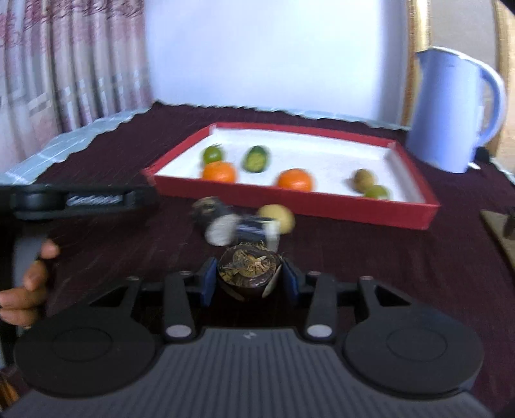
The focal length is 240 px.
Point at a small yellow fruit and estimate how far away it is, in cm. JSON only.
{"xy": [277, 212], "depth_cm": 21.2}
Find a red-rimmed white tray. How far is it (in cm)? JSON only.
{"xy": [330, 154], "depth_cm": 36.6}
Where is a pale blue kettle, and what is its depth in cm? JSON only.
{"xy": [444, 135], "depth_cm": 32.2}
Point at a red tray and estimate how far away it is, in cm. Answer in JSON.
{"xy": [414, 215], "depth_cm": 20.3}
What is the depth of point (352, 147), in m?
0.362
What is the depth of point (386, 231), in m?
0.214
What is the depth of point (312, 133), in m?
0.375
